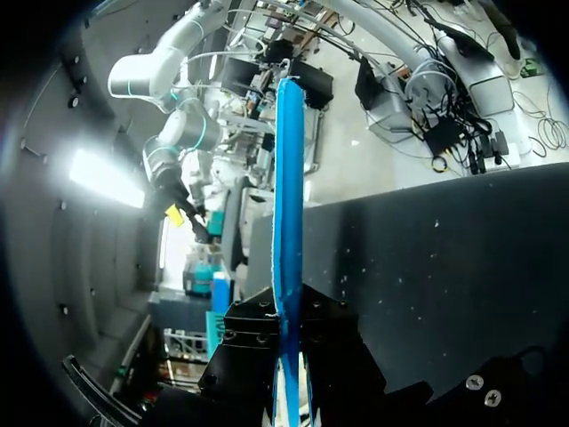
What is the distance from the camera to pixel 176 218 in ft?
0.95

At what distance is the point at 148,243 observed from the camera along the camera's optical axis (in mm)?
3897

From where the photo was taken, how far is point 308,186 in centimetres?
190.8

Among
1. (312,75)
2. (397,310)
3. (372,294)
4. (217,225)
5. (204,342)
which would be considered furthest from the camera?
(204,342)

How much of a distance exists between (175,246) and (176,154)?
4679 mm

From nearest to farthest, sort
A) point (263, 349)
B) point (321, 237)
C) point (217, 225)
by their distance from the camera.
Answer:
1. point (263, 349)
2. point (321, 237)
3. point (217, 225)

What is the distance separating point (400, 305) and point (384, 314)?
2.3 centimetres

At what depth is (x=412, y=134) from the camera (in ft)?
2.43

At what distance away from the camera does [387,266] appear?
0.582ft

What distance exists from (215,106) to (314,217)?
1790 millimetres

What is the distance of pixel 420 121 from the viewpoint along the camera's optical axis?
647 millimetres

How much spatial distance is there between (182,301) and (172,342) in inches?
112.18

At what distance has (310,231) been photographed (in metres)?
0.34

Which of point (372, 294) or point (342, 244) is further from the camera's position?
point (342, 244)

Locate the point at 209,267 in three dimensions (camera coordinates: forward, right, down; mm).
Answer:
(1942, -911, 551)

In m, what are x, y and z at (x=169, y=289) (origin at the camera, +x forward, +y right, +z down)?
(4.058, -3.257, 1.917)

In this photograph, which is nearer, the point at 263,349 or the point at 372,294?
the point at 263,349

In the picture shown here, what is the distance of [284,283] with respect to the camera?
0.253 feet

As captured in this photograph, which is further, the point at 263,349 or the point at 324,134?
the point at 324,134

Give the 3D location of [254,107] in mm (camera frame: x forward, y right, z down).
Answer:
(1996, -433, -1371)

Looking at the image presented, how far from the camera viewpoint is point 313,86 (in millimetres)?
1596

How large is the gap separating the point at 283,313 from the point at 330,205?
23.8 cm

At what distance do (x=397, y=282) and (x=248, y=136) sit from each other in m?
4.20
